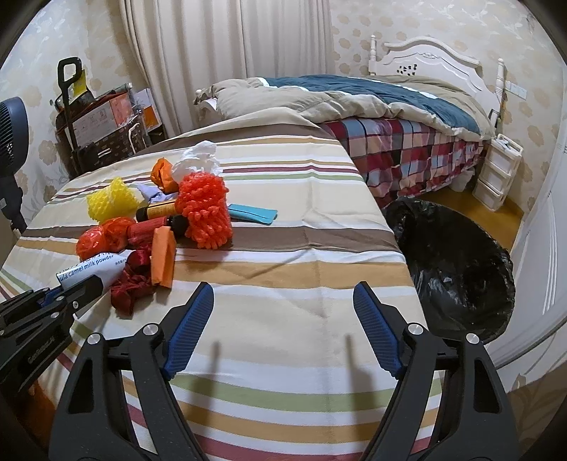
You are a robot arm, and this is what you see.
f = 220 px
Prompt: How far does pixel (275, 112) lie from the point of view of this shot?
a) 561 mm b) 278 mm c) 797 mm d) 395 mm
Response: d)

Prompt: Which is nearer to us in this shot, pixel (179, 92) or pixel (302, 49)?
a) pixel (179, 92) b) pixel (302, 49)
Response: a)

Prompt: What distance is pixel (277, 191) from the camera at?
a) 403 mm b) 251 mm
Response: b)

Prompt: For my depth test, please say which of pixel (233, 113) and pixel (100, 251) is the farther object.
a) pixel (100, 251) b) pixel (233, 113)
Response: b)

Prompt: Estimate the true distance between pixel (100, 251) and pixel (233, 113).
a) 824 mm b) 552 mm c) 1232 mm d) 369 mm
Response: b)

